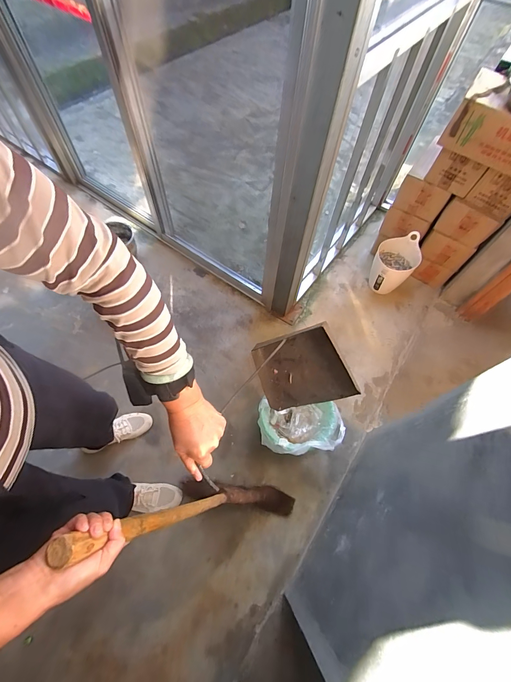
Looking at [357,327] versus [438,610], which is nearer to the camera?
[438,610]

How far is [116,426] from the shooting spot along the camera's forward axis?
1.117 m

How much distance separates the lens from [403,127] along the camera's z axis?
1.664 metres

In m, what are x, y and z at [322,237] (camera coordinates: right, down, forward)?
(0.426, -0.659, 1.882)

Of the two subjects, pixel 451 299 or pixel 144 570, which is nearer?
pixel 144 570

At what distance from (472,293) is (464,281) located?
0.072 meters

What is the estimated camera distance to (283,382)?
954mm

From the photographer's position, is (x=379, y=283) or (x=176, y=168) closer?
(x=379, y=283)

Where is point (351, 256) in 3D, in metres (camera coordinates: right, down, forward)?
(0.554, -0.490, 1.711)

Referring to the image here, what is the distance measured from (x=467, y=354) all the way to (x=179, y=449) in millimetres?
1360

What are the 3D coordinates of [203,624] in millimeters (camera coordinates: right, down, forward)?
(-165, 897, 936)

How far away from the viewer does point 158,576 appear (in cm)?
98.5

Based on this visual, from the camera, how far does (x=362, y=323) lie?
1516 millimetres

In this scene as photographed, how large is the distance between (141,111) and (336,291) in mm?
1181

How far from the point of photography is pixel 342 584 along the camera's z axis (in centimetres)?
64.8

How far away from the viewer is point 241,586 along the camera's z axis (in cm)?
101.1

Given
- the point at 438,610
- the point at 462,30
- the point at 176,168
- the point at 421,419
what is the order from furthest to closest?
the point at 176,168
the point at 462,30
the point at 421,419
the point at 438,610

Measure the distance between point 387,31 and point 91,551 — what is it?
1358mm

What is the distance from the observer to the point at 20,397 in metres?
0.386

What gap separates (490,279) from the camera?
4.358 feet

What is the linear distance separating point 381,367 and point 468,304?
0.552m

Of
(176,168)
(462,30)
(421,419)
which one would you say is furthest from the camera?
(176,168)

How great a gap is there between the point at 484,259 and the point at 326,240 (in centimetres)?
72.4
